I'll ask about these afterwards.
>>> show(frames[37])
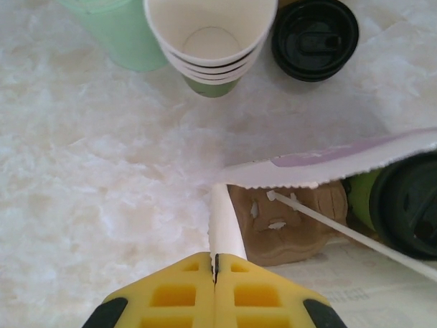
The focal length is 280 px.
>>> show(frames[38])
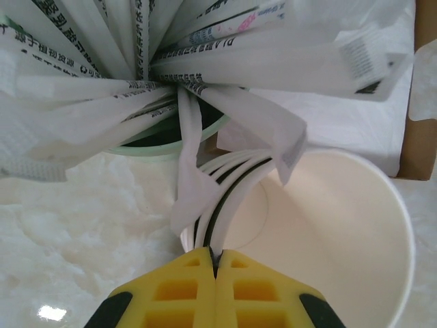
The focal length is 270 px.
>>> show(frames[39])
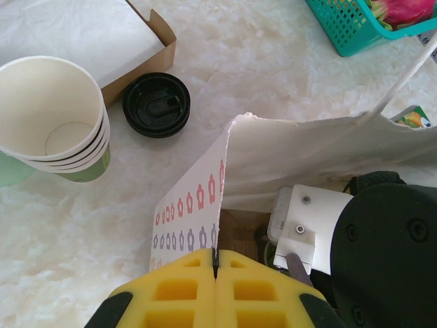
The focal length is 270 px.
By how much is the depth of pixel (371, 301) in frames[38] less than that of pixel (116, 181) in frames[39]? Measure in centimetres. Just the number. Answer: 23.9
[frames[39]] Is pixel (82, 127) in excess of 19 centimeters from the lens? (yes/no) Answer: Yes
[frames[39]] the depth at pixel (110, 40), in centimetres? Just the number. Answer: 37.2
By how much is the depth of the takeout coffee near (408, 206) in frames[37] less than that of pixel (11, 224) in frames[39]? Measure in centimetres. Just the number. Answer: 9.9
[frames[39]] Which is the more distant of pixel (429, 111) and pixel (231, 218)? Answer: pixel (429, 111)
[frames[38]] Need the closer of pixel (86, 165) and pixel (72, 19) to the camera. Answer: pixel (72, 19)
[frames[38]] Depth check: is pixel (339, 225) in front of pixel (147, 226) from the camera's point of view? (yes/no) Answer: Yes
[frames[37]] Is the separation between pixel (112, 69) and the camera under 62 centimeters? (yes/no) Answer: Yes
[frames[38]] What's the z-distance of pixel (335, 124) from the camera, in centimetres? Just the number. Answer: 26.1
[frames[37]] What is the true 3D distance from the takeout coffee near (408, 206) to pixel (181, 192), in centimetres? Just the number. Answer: 22.8
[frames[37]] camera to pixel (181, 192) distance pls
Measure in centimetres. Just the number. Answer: 34.1
